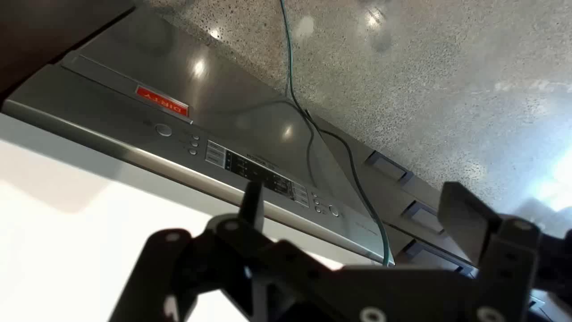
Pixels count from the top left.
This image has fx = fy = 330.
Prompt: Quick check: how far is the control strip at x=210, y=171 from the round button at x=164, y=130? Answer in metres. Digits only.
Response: 0.081

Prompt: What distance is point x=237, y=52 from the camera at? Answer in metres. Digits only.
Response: 1.134

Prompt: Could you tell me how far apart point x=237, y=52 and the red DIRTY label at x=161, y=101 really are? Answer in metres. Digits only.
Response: 0.700

